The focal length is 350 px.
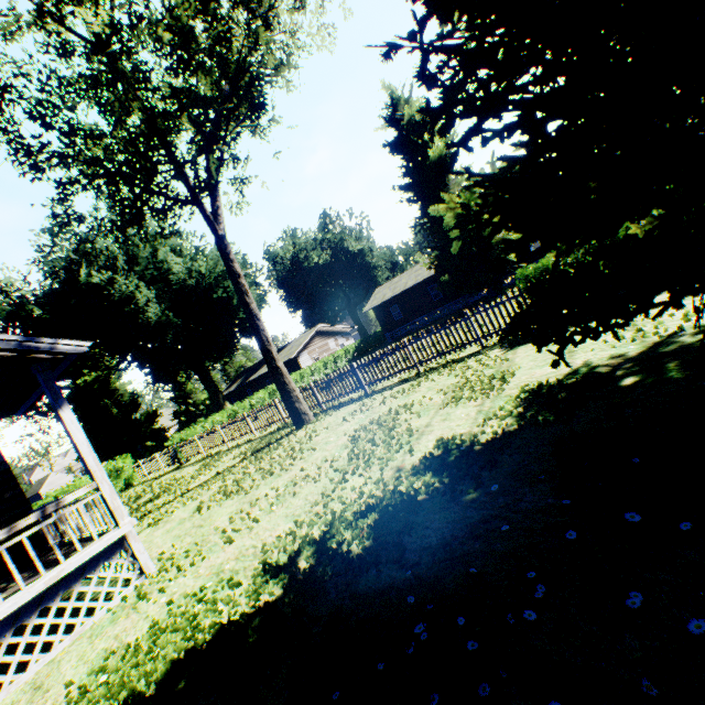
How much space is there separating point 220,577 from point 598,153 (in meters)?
6.56

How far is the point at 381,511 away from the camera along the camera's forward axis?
4613mm

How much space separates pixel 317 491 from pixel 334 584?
288 cm

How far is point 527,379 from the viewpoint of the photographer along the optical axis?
6.92 m

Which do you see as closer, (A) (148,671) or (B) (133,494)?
(A) (148,671)

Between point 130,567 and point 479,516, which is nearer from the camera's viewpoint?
point 479,516

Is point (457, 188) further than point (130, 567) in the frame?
Yes

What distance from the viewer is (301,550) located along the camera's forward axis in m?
4.70

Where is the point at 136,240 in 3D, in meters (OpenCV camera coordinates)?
(-22.57, -11.66, 36.75)

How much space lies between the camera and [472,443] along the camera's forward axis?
5.28 metres

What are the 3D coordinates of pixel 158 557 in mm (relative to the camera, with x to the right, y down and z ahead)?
(-3945, 4168, 7152)

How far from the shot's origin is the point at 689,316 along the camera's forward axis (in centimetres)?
598

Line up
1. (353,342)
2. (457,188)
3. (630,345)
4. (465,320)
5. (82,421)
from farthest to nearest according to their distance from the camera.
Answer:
(82,421) → (353,342) → (457,188) → (465,320) → (630,345)

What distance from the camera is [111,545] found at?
641cm

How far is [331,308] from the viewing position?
59594 millimetres

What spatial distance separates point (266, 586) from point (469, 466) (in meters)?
2.98

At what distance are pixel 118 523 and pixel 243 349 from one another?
6578 cm

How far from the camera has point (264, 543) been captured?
5484 mm

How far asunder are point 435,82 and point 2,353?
792 cm

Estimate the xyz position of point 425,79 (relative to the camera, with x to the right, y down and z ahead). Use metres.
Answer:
(0.69, -2.55, 3.30)

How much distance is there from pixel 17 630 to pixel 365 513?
27.7 feet

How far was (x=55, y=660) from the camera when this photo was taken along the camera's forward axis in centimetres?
523

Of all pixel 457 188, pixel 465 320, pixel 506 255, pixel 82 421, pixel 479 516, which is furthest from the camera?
pixel 82 421
